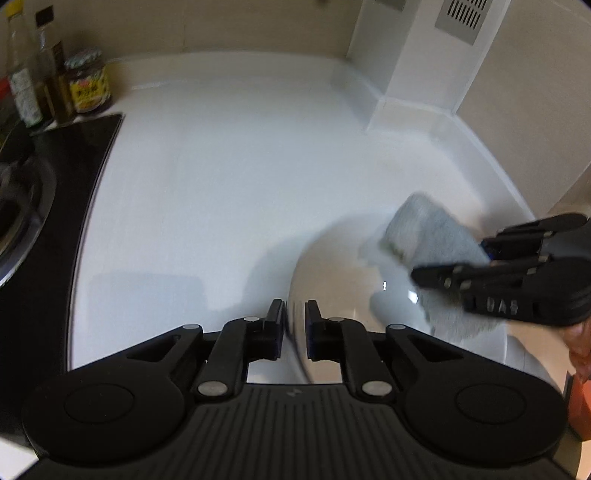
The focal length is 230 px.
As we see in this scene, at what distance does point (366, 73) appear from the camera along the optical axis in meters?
0.349

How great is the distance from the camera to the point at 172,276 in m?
0.186

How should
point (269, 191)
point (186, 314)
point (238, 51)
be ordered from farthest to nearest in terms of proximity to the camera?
point (238, 51) > point (269, 191) > point (186, 314)

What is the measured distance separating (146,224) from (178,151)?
0.374ft

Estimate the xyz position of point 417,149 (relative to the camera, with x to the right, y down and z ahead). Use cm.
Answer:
(21.2, -16.0, 36.9)

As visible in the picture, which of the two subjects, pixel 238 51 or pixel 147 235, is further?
pixel 238 51

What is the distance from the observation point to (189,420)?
0.039 m

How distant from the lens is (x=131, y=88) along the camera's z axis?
340mm

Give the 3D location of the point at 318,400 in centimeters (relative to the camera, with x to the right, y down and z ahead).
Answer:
(0.5, 3.9, 5.0)

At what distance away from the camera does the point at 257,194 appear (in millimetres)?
250

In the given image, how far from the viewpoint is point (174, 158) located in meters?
0.260

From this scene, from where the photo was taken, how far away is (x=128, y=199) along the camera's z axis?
0.716ft

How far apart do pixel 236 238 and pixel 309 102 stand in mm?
302

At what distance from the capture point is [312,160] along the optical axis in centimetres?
29.6

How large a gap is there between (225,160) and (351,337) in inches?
9.90

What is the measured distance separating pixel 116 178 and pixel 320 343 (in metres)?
0.288

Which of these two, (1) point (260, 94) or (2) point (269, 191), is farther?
(1) point (260, 94)
